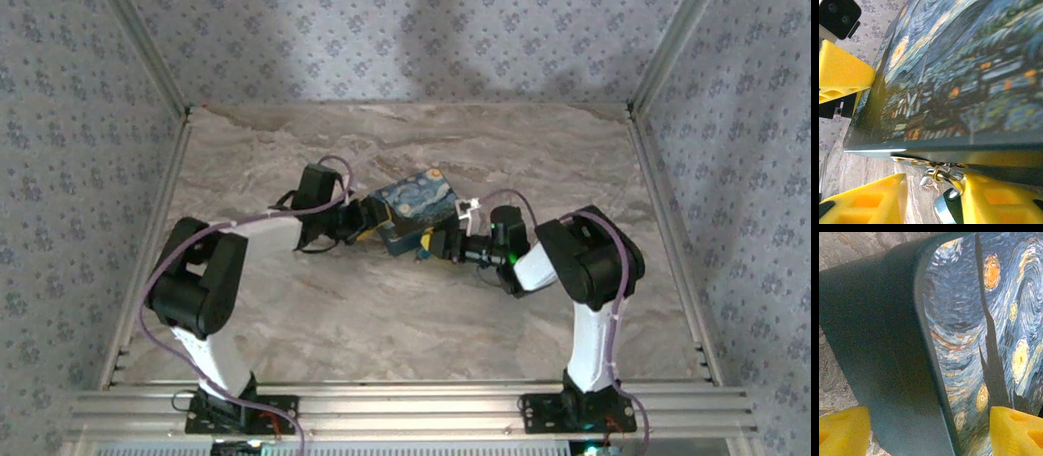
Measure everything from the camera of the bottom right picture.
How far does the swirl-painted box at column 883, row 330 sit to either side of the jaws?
Left 0.6 in.
